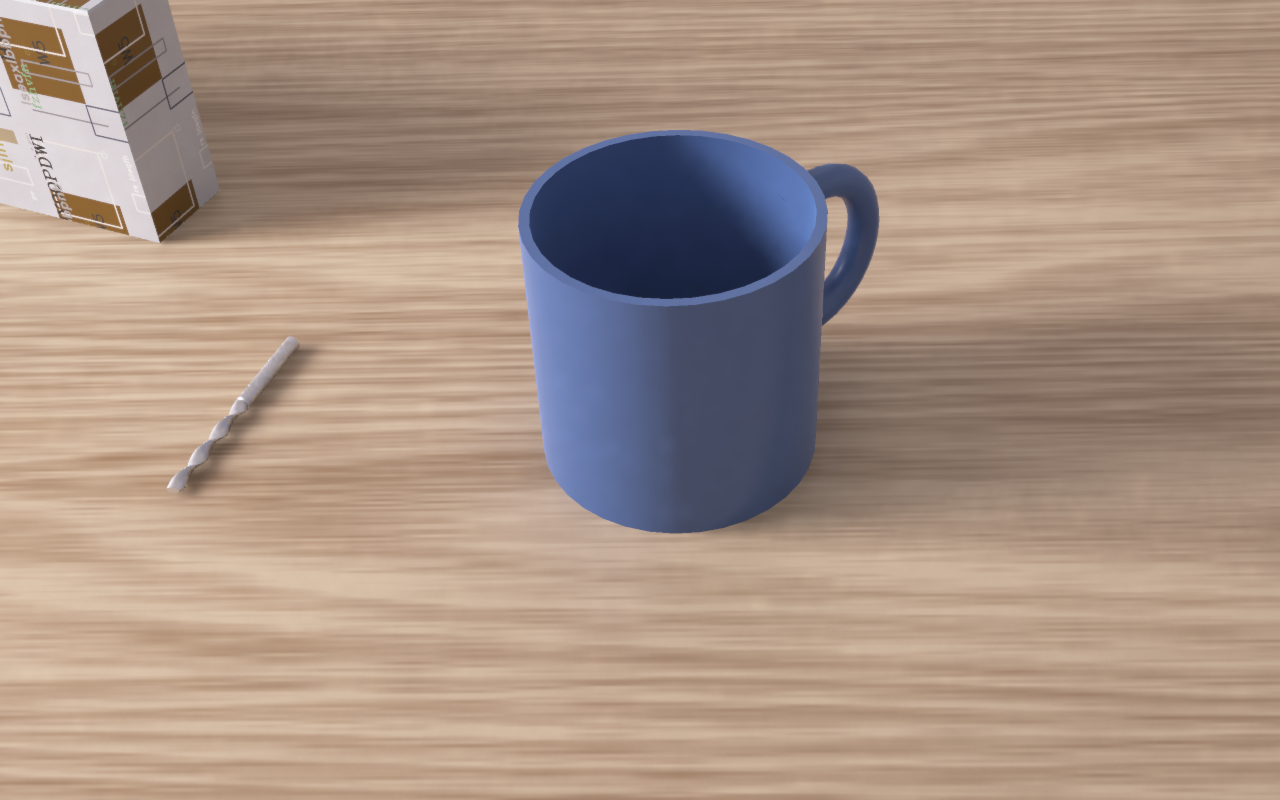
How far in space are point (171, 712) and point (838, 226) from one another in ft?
0.939

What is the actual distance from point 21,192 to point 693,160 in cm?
28.0

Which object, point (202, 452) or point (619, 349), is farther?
point (202, 452)

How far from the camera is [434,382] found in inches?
18.85

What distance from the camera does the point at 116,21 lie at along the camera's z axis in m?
0.495

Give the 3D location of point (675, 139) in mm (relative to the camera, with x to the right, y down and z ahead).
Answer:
(10, -76, 431)

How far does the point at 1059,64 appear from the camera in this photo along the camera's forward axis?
616 millimetres

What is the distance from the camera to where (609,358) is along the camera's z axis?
0.385 metres

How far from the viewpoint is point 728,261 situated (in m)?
0.455

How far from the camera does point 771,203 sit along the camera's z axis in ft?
1.410

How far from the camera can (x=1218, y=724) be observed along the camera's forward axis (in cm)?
36.8

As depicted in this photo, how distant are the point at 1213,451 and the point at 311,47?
421 millimetres

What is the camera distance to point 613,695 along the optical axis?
0.382 m

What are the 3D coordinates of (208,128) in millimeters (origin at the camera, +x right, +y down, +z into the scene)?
(-178, -112, 606)

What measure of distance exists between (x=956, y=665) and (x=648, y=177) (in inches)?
6.57

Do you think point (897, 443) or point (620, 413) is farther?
point (897, 443)

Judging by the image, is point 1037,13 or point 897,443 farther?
point 1037,13
